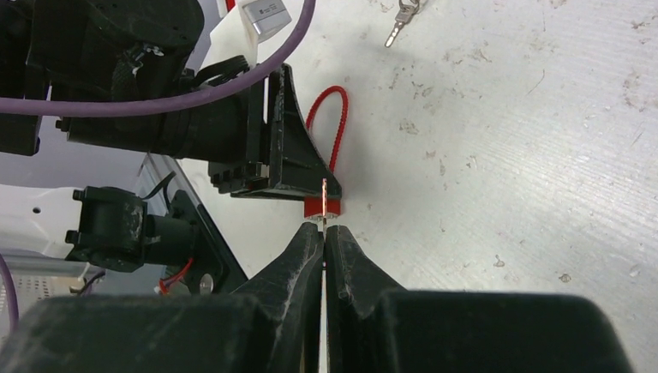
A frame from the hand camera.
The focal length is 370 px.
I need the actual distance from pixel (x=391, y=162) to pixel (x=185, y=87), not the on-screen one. 6.7in
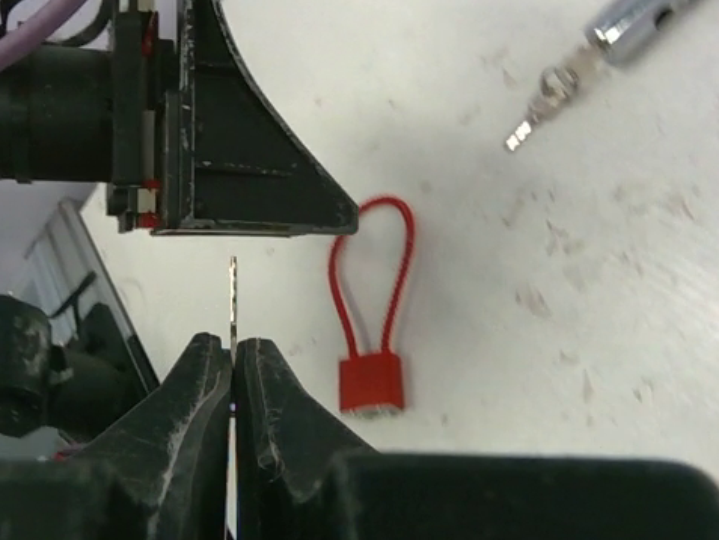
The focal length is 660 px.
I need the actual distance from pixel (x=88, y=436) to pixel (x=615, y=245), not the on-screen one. 15.4in
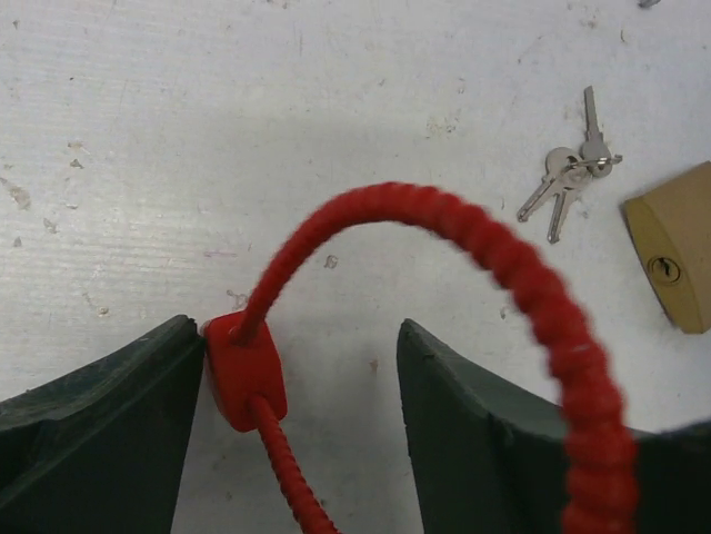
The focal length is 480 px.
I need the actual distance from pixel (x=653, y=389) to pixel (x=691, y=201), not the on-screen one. 3.4in
